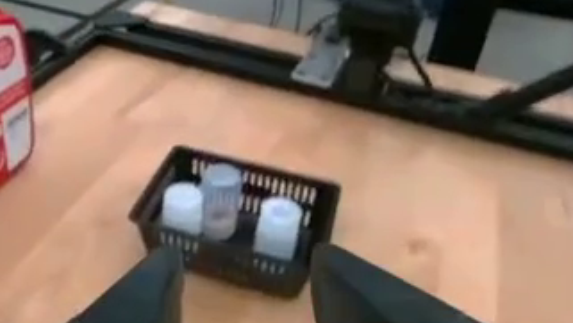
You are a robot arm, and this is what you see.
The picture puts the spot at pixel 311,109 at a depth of 740 millimeters.
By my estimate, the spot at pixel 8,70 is 479 millimeters from the camera.
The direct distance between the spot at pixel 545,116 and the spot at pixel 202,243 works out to 522 millimeters.
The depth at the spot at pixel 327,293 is 98 millimeters.
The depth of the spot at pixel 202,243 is 443 millimeters.
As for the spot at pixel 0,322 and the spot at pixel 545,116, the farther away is the spot at pixel 545,116.
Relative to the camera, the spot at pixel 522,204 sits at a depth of 642 millimeters.
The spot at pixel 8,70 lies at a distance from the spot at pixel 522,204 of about 527 millimeters.
